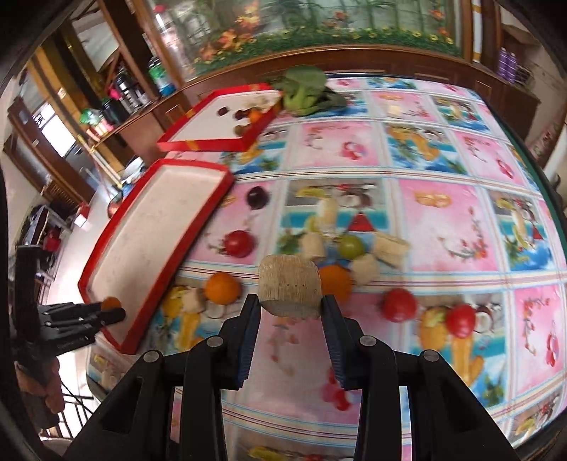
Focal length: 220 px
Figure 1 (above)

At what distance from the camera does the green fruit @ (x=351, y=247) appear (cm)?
20.1

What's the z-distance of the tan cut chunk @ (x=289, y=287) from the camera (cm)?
10.8

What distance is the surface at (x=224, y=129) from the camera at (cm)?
40.4

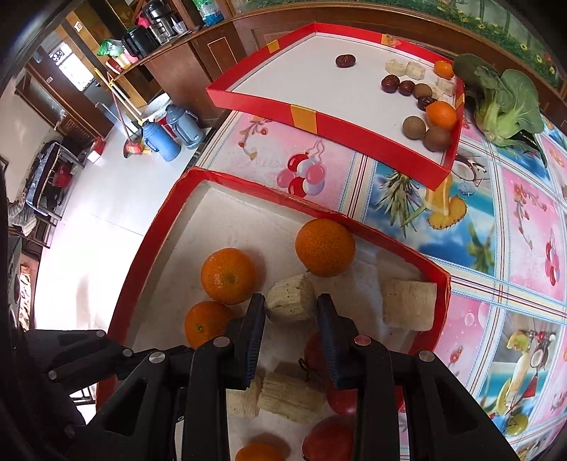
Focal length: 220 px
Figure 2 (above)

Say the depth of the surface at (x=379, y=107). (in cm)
17.8

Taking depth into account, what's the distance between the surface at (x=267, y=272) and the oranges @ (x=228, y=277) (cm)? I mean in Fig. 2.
3.5

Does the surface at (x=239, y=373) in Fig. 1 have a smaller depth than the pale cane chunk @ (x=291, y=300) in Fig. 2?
Yes

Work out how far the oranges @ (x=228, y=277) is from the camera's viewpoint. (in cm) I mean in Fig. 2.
12.0

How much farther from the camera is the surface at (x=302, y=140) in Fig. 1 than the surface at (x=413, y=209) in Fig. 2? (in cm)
18.3

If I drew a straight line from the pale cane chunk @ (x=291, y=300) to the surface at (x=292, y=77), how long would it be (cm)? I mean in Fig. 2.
25.8

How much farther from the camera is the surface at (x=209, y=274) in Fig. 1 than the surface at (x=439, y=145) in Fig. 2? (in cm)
10.6

